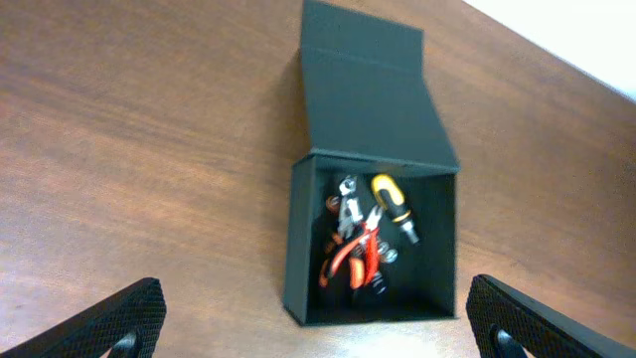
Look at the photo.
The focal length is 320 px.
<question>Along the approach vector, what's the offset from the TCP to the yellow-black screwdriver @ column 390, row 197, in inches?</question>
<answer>The yellow-black screwdriver @ column 390, row 197 lies ahead of the gripper tips, along the gripper axis, by 12.1 in.</answer>
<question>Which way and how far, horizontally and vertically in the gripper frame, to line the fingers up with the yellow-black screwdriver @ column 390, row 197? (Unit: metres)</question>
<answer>The sideways and vertical offset from the gripper's axis to the yellow-black screwdriver @ column 390, row 197 is 0.095 m right and 0.140 m down.</answer>
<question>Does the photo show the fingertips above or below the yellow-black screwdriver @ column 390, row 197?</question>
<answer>In the photo, the fingertips are below the yellow-black screwdriver @ column 390, row 197.</answer>
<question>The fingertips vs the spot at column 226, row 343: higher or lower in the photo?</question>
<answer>The fingertips are higher in the photo.</answer>
